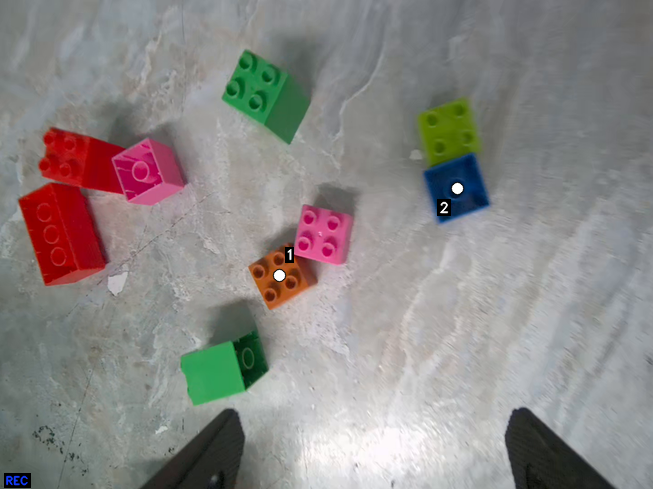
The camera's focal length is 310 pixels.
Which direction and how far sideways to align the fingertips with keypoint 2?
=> From here, 2 in right.
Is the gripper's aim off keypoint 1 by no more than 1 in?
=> No
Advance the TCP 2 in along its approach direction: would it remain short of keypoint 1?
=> Yes
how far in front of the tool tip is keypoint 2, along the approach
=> Roughly 5 in.
